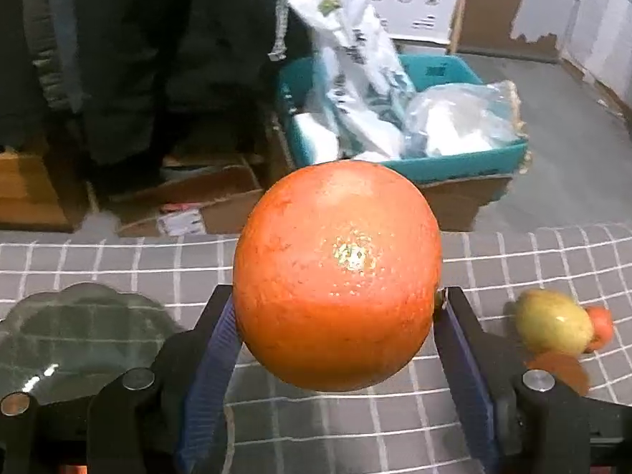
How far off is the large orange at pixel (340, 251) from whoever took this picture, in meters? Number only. 0.092
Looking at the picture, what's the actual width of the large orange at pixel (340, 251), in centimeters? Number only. 4.7
